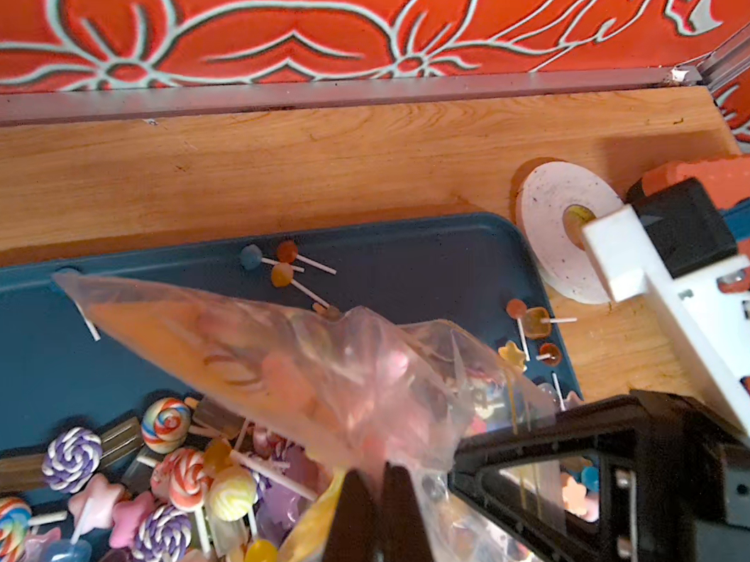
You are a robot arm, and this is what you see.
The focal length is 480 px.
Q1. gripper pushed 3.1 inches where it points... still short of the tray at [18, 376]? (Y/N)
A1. Y

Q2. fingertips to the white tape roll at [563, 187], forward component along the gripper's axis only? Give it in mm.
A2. 330 millimeters

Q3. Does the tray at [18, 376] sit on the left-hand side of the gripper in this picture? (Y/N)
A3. Y

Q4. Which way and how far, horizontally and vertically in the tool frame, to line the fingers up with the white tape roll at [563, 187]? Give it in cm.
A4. 17.2 centimeters to the right, then 7.8 centimeters down

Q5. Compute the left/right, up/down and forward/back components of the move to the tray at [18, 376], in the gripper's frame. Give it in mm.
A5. 183 millimeters to the left, then 91 millimeters down, then 125 millimeters forward

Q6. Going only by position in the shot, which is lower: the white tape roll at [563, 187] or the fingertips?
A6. the fingertips

